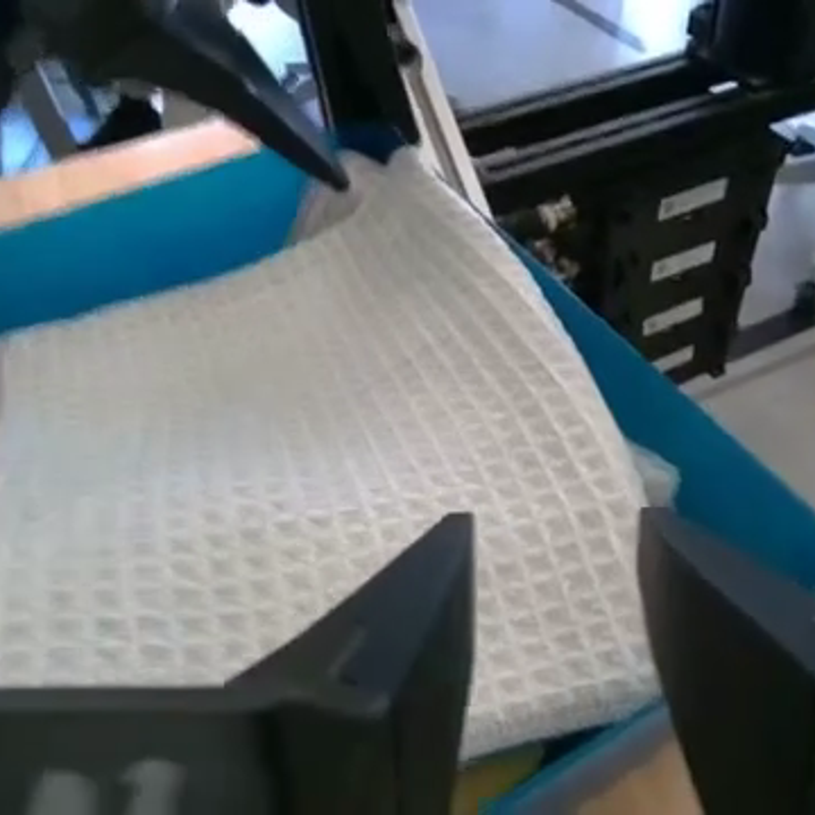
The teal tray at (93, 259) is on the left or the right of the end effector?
Pretty sure it's left.
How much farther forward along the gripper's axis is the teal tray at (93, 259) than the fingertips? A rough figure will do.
Estimated 18 centimetres.
